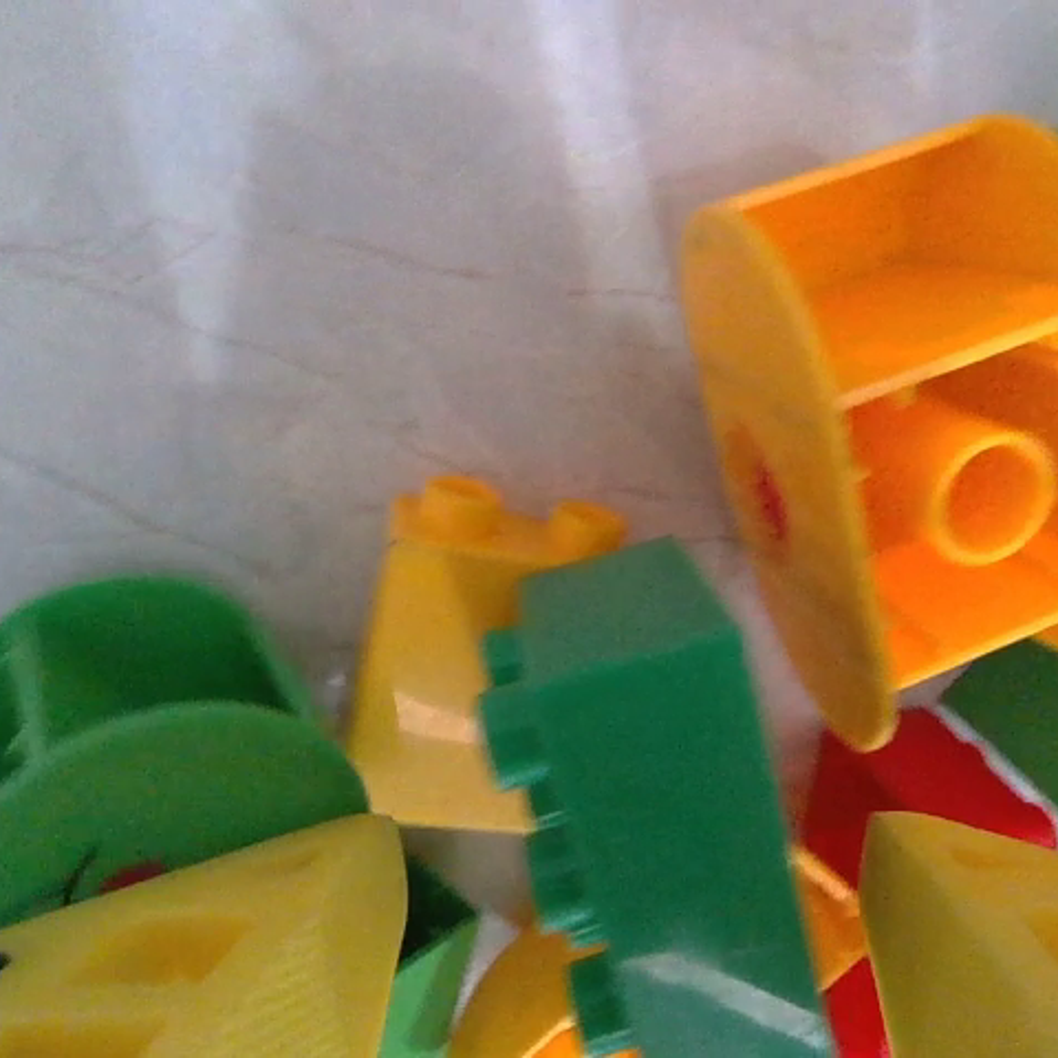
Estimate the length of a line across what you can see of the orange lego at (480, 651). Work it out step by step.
Physical size ≈ 4.1 cm
Edge pixels: (444, 824), (510, 512)
Apparent size = √((510 - 444)² + (824 - 512)²) = 319 px
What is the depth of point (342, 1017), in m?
0.075
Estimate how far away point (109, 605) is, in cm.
10.0
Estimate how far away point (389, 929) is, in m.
0.088
